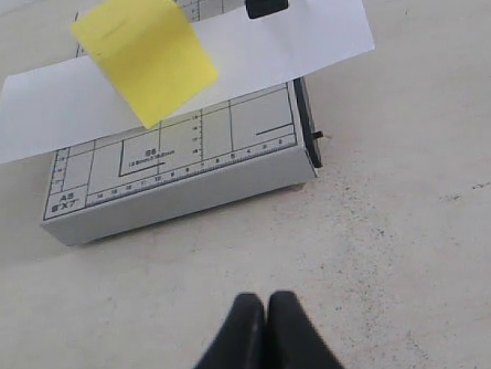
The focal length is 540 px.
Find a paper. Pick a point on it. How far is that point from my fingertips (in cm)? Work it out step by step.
Where the fingertips would meet: pixel (266, 331), depth ≈ 12.0 cm
Paper: pixel (139, 37), depth ≈ 33.1 cm
Ahead = object depth - fingertip depth = 33.1 - 12.0 = 21.1 cm
Right of the fingertips ≈ -7.8 cm
Down from the fingertips ≈ -12.2 cm
Straight-line distance = sqrt(ahead^2 + right^2 + down^2) = sqrt(21.1^2 + (-7.8)^2 + (-12.2)^2) = 25.6 cm
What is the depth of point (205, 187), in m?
0.33
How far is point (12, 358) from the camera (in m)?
0.34
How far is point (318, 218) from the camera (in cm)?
32.7
